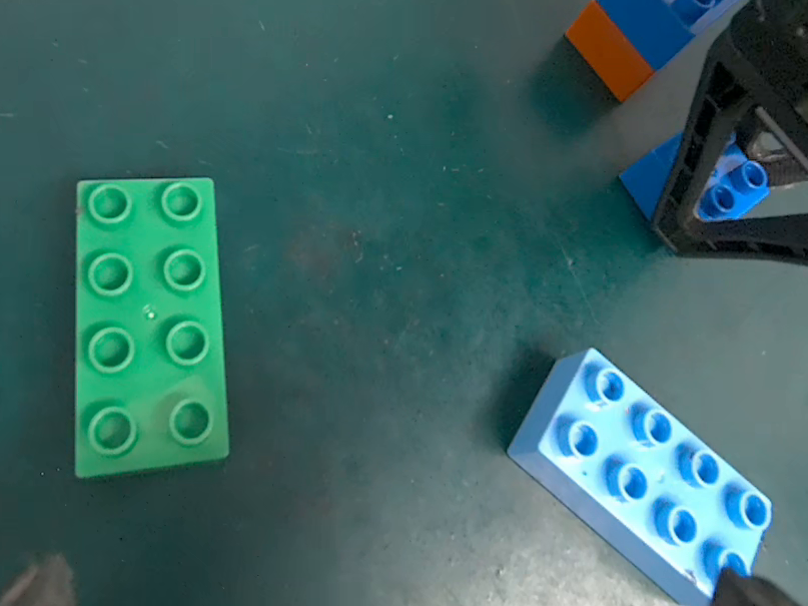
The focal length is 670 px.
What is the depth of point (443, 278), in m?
0.19
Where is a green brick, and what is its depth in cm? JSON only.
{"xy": [149, 326], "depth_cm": 15.2}
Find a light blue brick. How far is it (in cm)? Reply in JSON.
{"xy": [650, 475], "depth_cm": 17.2}
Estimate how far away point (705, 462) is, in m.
0.18
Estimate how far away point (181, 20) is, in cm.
19.8
